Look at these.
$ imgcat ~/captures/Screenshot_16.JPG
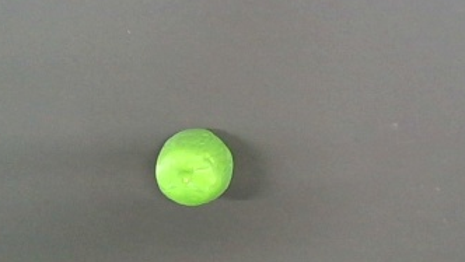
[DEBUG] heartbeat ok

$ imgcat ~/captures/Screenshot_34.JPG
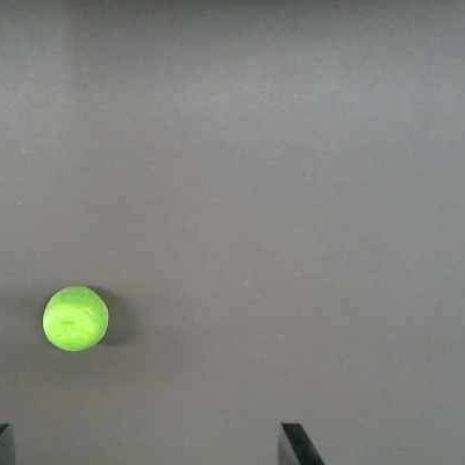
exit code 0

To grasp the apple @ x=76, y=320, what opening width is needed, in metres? about 0.076 metres
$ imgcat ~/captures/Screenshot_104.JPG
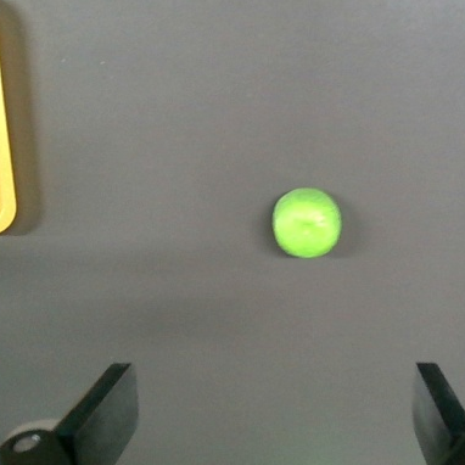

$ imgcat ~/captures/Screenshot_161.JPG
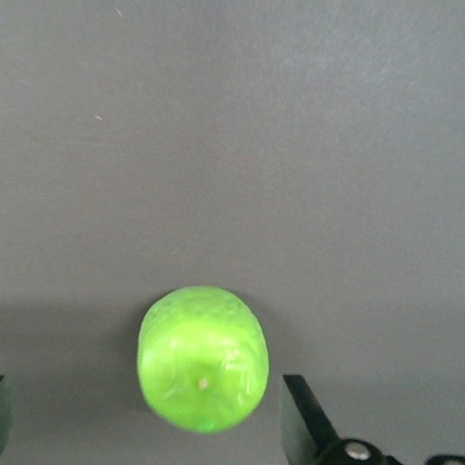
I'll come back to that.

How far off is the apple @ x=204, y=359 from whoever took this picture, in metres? about 0.224 metres
